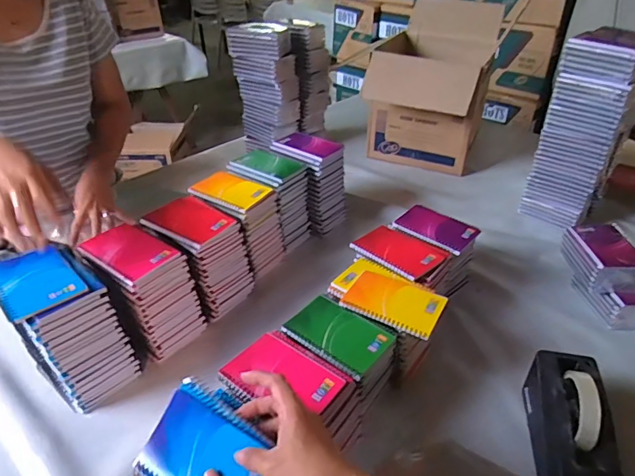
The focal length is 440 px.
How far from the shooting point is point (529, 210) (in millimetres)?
994

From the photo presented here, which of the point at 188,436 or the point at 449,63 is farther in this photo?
the point at 449,63

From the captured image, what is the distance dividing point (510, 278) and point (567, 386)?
31.7cm

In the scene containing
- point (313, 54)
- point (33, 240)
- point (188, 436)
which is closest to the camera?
point (188, 436)

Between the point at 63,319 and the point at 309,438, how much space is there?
37.0 centimetres

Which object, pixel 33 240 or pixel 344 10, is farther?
pixel 344 10

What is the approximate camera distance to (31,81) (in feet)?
2.764

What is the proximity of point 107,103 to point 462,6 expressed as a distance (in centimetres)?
97.9

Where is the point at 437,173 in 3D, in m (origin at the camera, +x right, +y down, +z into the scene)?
(0.324, -0.173, 1.169)

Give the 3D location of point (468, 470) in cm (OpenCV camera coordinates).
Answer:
(18.7, 28.7, 53.7)

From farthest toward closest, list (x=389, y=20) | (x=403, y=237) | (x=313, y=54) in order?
(x=389, y=20) > (x=313, y=54) > (x=403, y=237)

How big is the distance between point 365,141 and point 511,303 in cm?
62.6

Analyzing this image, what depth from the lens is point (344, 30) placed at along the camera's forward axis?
7.212ft

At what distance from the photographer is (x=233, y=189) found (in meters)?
0.792

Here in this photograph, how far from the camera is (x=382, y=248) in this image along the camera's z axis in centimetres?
71.1

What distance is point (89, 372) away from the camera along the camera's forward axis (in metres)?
0.615

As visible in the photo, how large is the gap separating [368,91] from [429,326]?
0.761 meters

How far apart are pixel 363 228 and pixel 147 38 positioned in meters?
1.955

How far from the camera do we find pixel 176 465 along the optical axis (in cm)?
42.8

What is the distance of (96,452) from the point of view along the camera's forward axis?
573mm

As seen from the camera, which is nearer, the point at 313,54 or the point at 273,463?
the point at 273,463

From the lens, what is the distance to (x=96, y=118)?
0.986 metres

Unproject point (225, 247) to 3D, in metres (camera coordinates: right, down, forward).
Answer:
(-0.145, 0.015, 0.725)
